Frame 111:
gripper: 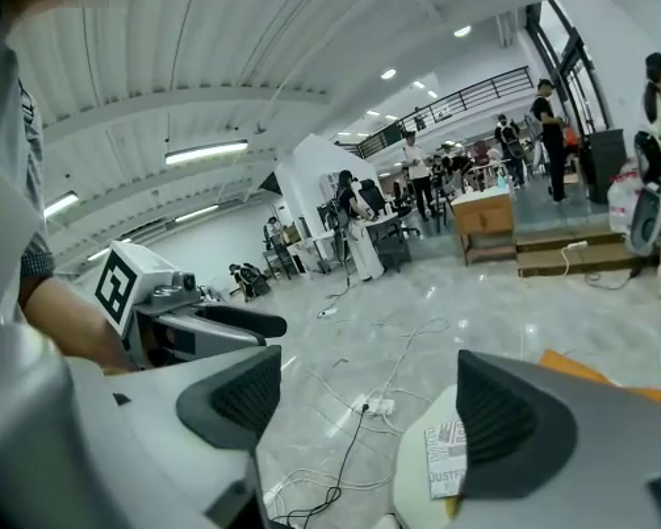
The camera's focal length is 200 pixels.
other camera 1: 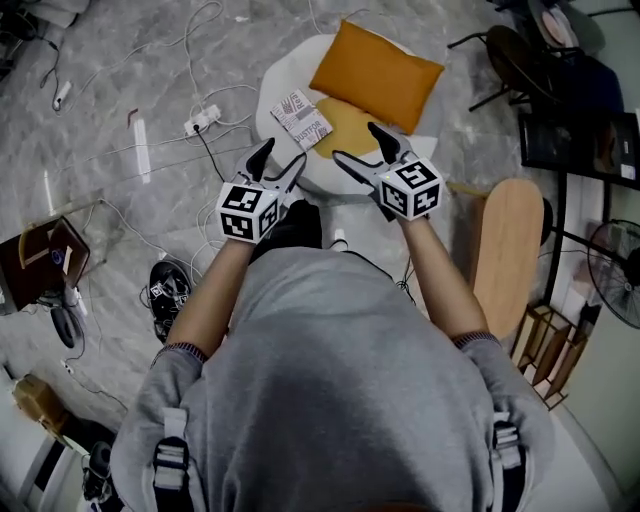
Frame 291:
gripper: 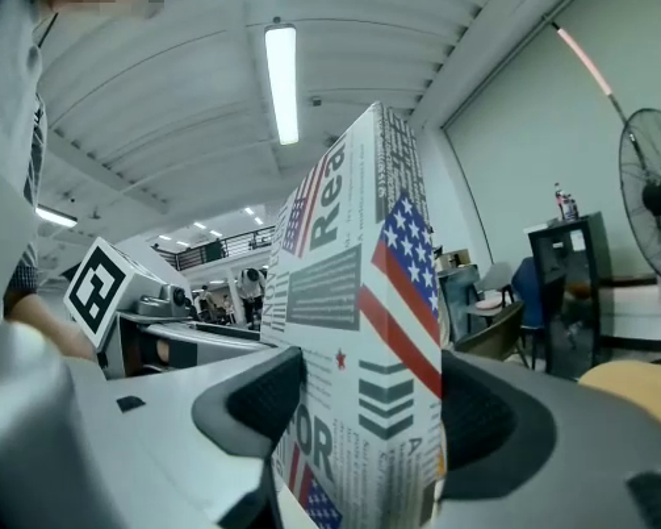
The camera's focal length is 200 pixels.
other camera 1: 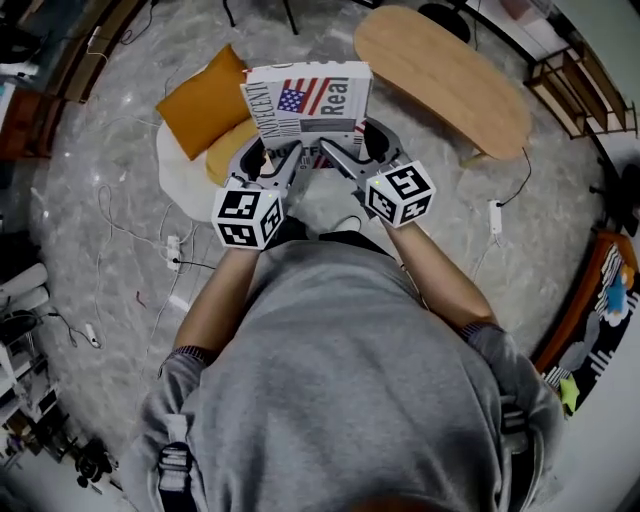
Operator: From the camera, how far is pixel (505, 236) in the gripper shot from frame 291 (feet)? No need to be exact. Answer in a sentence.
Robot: Its depth is about 5 feet.
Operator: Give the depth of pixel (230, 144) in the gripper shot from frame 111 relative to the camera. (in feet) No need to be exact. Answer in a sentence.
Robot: The camera is 8 feet from pixel (230, 144) in the gripper shot from frame 111.
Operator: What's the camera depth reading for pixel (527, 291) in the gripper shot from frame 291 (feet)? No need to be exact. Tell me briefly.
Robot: Looks like 4 feet.
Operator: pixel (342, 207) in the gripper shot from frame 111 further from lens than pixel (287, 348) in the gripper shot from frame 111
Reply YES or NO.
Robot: YES
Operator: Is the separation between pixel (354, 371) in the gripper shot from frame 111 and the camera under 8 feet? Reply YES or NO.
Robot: YES
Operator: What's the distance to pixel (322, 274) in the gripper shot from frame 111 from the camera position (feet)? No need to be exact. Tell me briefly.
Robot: Depth: 14 feet.
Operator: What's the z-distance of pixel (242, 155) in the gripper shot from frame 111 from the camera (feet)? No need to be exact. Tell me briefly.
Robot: Roughly 12 feet from the viewpoint.
